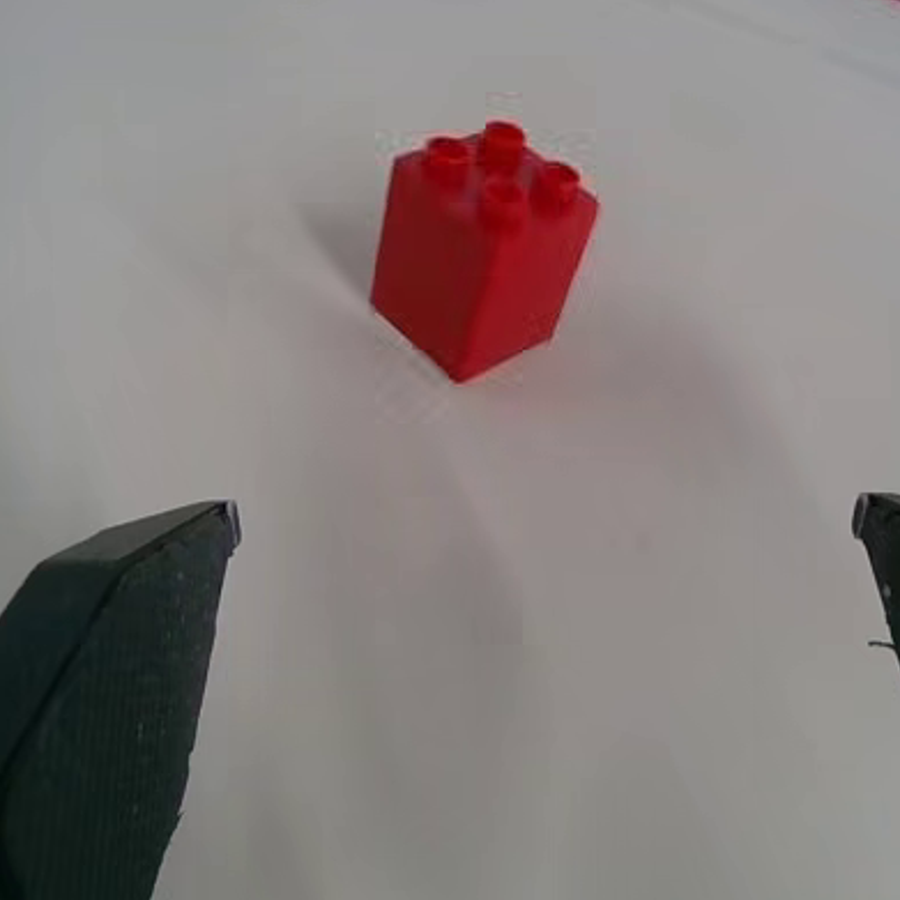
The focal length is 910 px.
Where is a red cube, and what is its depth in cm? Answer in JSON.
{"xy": [482, 249], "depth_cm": 17.6}
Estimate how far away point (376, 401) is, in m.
0.194
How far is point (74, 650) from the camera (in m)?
0.066
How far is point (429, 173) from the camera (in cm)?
18.0
